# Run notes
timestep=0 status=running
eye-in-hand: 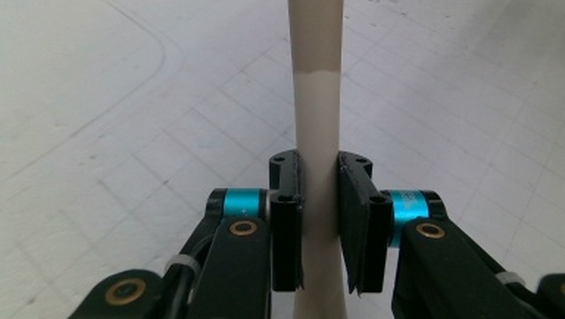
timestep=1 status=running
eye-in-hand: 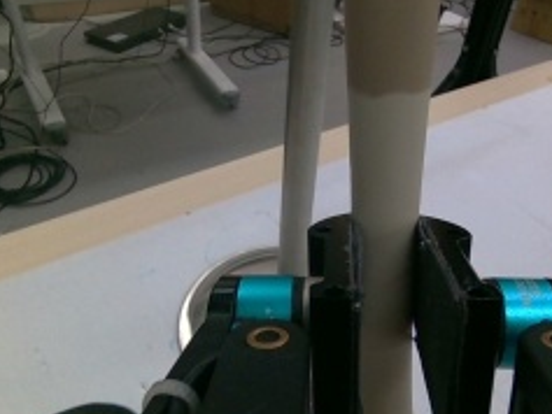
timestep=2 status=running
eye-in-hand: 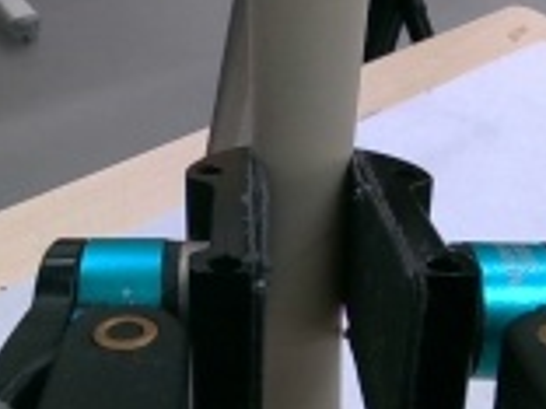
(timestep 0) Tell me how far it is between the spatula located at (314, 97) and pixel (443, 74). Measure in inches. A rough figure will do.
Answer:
6
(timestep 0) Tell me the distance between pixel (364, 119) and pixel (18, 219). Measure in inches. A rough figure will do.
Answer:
7
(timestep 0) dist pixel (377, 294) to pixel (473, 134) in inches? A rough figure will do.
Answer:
4
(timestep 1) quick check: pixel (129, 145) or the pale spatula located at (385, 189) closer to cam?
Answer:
pale spatula located at (385, 189)
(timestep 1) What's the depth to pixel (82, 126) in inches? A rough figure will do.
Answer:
68
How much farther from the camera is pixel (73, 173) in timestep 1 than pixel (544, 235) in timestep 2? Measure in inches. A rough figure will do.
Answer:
39
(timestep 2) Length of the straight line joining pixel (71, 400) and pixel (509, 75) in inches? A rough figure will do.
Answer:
27
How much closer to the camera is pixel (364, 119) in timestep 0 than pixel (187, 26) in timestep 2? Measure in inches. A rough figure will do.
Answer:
69
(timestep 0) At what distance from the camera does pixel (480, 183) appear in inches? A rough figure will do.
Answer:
6
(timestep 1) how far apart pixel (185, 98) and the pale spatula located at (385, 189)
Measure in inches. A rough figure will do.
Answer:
74
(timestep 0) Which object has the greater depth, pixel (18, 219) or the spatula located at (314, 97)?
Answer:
pixel (18, 219)
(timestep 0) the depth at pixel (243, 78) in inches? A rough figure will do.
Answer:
7
